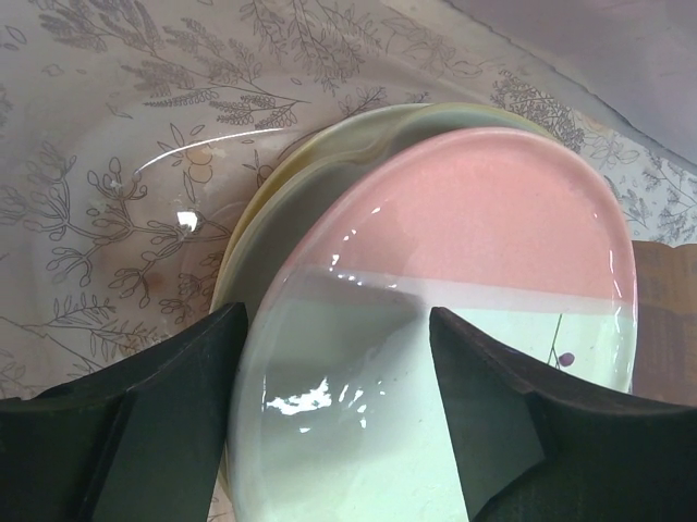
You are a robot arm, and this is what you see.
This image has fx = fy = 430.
Operator: Camera distance of the spot at pixel 693,275?
[A] 20.8cm [B] 43.8cm
Robot: [A]
Operator: Find the real distance, not the image one, between the spot at pixel 193,88 and the spot at pixel 527,461.
[A] 37.0cm [B] 17.1cm [C] 7.9cm
Robot: [B]
Operator: I want to know how far the spot at pixel 193,88 is from the camera.
[A] 12.2cm [B] 17.1cm
Robot: [B]
Operator: Between the spot at pixel 107,425 and the spot at pixel 65,154, what's closest to the camera?
[A] the spot at pixel 65,154 [B] the spot at pixel 107,425
Robot: [B]
Operator: Could you figure out which of the spot at pixel 527,461 and the spot at pixel 207,285 is farther away?
[A] the spot at pixel 207,285 [B] the spot at pixel 527,461
Robot: [A]
Operator: Find the depth of the spot at pixel 557,17.
[A] 23.5cm [B] 10.3cm [C] 35.4cm [D] 15.6cm
Robot: [A]
